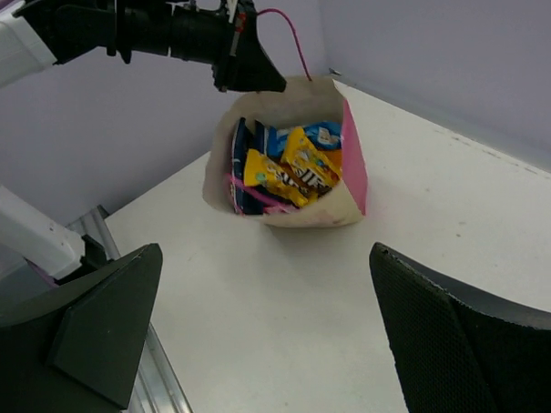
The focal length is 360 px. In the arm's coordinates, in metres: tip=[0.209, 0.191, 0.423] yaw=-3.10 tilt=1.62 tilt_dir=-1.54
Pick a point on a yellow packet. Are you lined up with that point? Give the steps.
Yellow packet: at (311, 165)
Going straight down, the gripper lands: below the image
Offset right in the image ≈ -0.001 m
Offset up in the image ≈ 0.341 m
Image right, in the arm's axes = (cos(yaw), sin(yaw)) = (cos(-3.10), sin(-3.10)) = (-0.999, -0.042)
Image up, in the arm's axes = (-sin(yaw), cos(yaw)) = (0.042, -0.999)
Move = offset right × image right + offset up × image up = -0.001 × (-0.999, -0.042) + 0.341 × (0.042, -0.999) = (0.015, -0.341) m
Goal = tip + move = (0.209, 0.191) + (0.015, -0.341) = (0.224, -0.150) m
Length of the move = √(0.015² + (-0.341)²) = 0.341 m
Lined up (within 0.02 m)? 0.341 ≥ 0.02, so no
